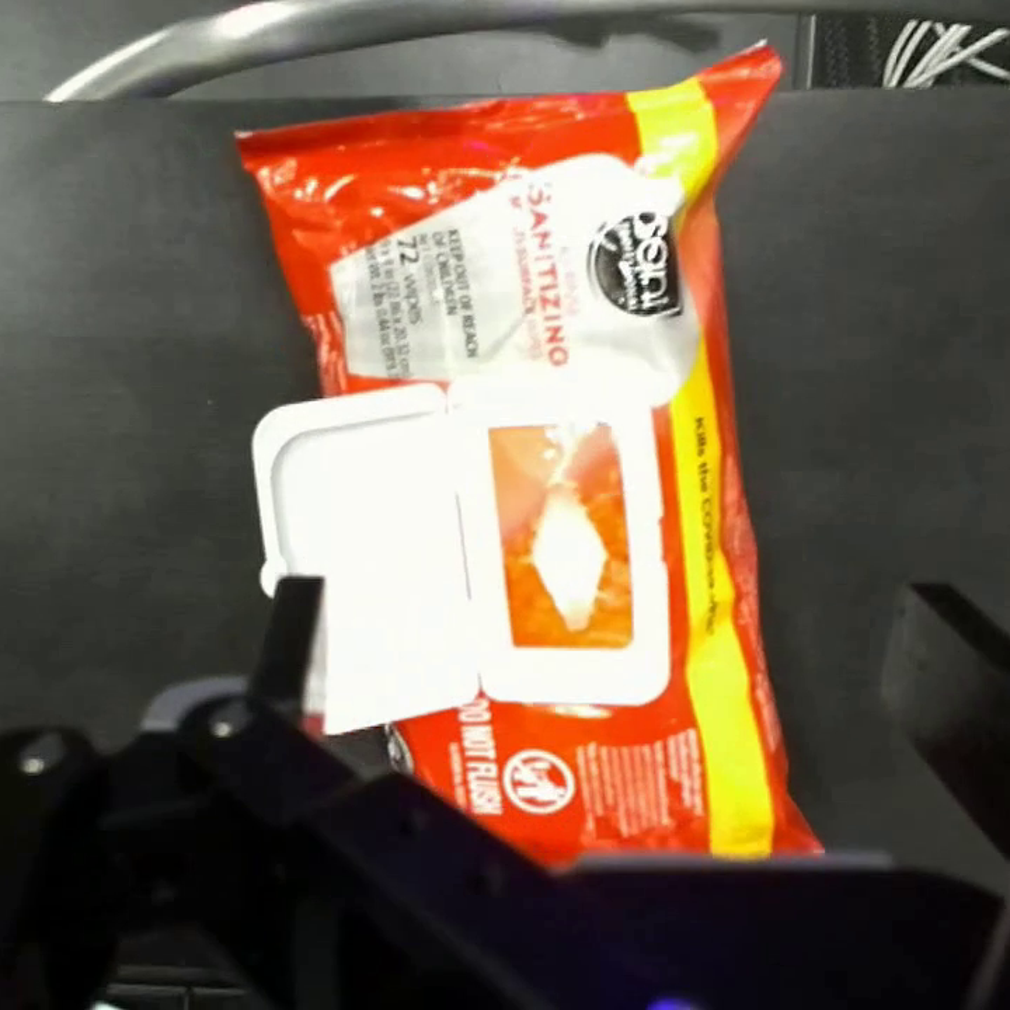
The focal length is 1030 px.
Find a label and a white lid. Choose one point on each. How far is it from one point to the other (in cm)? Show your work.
Label: pixel (529, 278), depth ≈ 31.2 cm
White lid: pixel (373, 460), depth ≈ 32.8 cm
Difference across the image ≈ 7.3 cm
Depth difference = 32.8 − 31.2 = 1.6 cm
Total distance = √(difference across the image² + depth difference²) = √(7.3² + 1.6²) = 7.5 cm
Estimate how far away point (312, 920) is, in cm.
9.5
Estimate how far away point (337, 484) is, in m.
0.326
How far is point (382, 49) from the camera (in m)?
0.358
